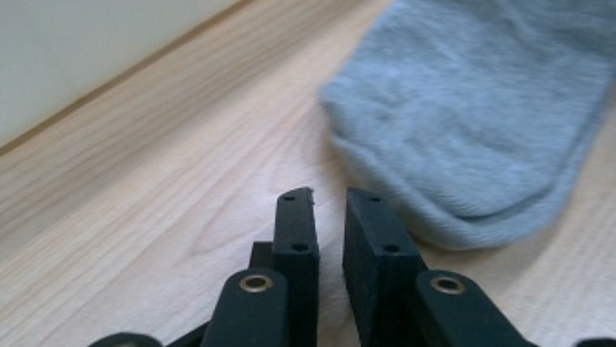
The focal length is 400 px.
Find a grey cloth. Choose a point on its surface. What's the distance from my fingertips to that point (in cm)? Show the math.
Where the fingertips would meet: at (323, 225), depth ≈ 11.4 cm
Grey cloth: at (465, 94), depth ≈ 11.9 cm
Forward = object depth - fingertip depth = 11.9 - 11.4 = 0.5 cm
Right of the fingertips ≈ 4.3 cm
Down from the fingertips ≈ -3.9 cm
Distance = sqrt(forward^2 + right^2 + down^2) = sqrt(0.5^2 + 4.3^2 + (-3.9)^2) = 5.8 cm
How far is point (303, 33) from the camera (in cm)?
16.7
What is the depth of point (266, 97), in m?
0.15
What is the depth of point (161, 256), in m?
0.12
